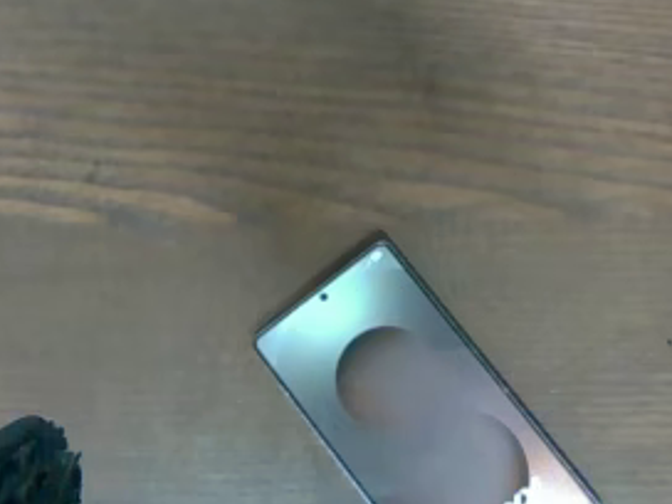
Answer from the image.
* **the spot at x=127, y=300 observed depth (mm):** 380
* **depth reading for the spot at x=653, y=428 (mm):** 366
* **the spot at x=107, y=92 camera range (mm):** 402
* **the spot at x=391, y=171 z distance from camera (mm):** 394
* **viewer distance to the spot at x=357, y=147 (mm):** 396
